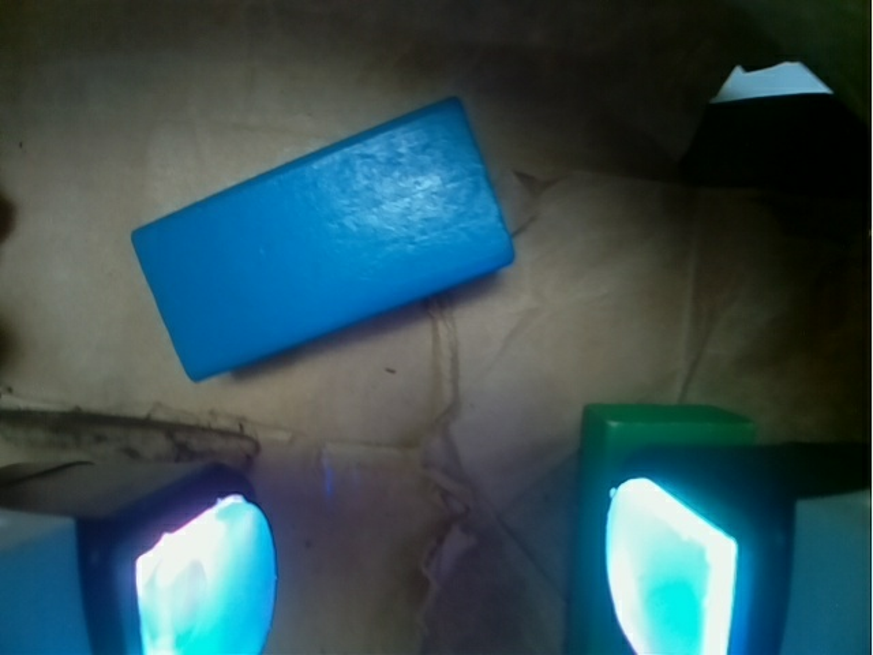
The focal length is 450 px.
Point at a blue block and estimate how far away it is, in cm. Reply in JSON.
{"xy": [383, 219], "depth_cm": 7.3}
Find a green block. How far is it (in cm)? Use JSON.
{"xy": [617, 430], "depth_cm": 8.1}
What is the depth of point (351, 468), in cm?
9.6
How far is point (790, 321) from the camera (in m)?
0.084
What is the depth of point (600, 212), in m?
0.094
